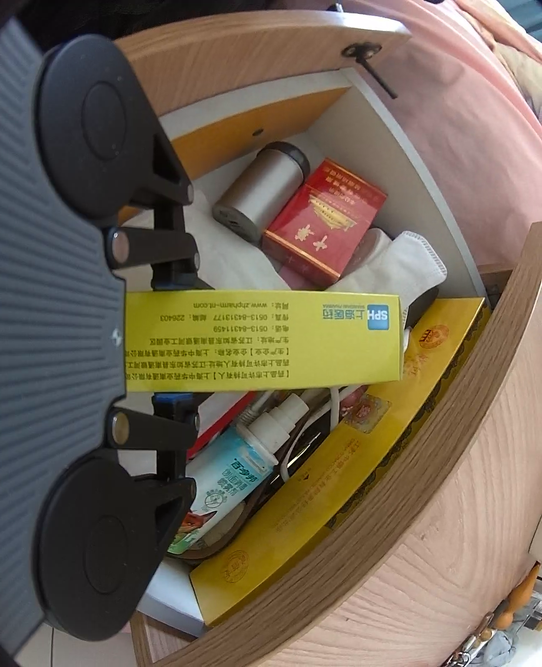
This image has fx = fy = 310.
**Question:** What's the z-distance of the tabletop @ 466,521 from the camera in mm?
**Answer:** 96

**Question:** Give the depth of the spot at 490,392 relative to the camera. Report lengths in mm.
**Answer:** 106

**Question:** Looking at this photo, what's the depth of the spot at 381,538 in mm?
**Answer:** 87

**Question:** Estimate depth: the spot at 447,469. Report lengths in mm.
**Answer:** 93

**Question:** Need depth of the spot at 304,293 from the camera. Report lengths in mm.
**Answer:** 112

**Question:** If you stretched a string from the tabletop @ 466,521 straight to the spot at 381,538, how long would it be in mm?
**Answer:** 44

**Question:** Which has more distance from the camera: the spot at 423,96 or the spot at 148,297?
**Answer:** spot at 423,96

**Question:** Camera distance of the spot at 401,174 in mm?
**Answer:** 184

